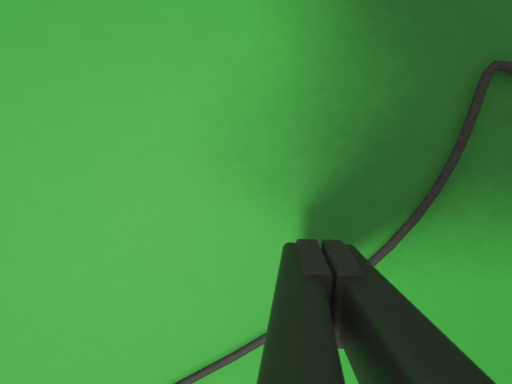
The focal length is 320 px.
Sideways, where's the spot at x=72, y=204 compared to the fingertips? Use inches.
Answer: left by 3.6 inches
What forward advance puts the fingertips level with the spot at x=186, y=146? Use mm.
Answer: approximately 25 millimetres
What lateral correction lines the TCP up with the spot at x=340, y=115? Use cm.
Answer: right by 1.0 centimetres
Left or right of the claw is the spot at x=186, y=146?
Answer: left
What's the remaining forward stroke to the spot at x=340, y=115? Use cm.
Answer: approximately 2.6 centimetres
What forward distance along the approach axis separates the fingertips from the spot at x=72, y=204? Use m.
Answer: approximately 0.024 metres
